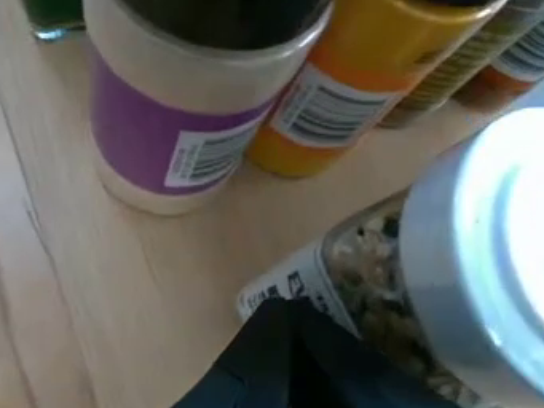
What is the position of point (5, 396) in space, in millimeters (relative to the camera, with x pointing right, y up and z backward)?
(-94, -68, -172)

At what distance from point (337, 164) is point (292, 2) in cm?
11.6

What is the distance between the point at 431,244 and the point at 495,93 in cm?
15.9

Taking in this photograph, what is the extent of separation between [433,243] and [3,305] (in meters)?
0.17

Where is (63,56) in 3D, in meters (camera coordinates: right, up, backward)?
(-0.070, 0.049, -0.171)

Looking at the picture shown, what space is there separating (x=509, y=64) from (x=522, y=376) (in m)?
0.16

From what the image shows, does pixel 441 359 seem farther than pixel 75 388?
No

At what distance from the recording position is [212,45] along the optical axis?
0.08m

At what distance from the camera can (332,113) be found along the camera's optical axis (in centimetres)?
14.1

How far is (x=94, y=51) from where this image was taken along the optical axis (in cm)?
10.5

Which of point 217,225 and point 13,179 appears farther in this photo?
point 13,179

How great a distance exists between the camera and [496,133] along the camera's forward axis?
73 mm

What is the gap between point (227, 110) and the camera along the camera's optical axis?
4.06 inches

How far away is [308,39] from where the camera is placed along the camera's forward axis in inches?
3.66

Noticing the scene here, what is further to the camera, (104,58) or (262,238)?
(262,238)

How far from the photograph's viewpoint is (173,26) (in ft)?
0.27

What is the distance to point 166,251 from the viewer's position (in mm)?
163

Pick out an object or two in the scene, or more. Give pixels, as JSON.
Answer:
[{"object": "white-lidded clear spice jar", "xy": [517, 287]}]
